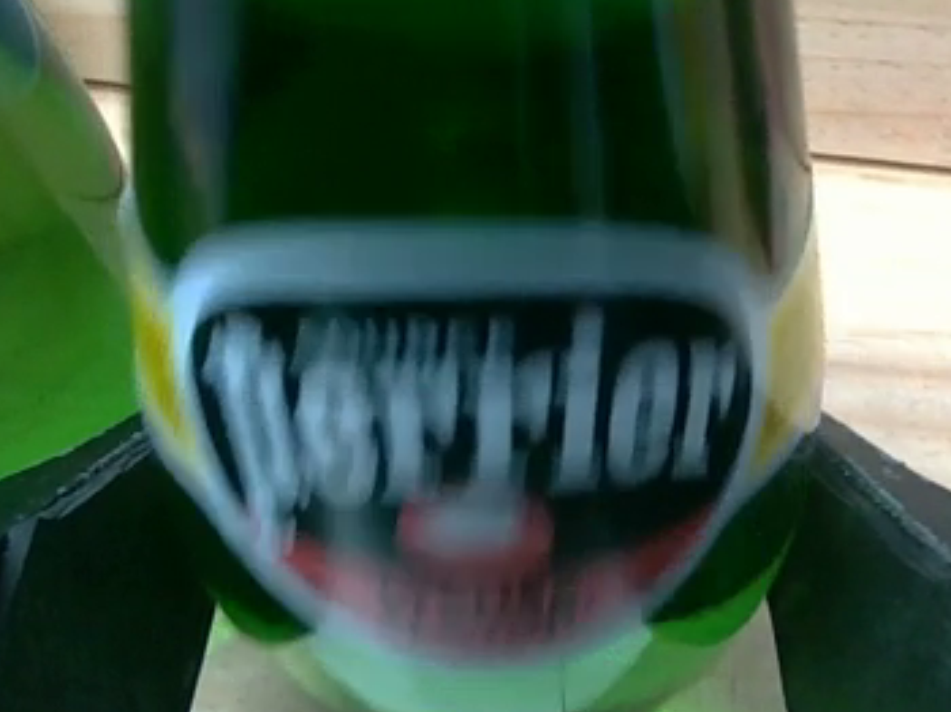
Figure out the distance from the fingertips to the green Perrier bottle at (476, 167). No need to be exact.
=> 3 inches
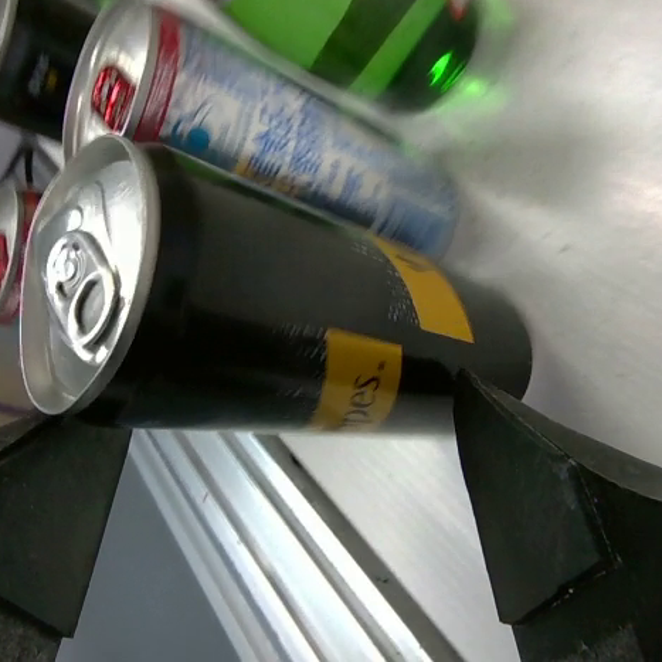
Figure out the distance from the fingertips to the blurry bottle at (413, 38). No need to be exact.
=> 5 inches
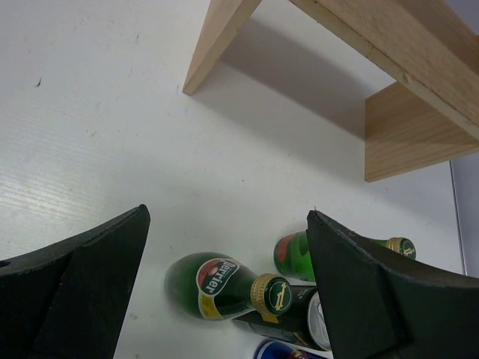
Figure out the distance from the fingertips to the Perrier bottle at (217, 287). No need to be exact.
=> 5 inches
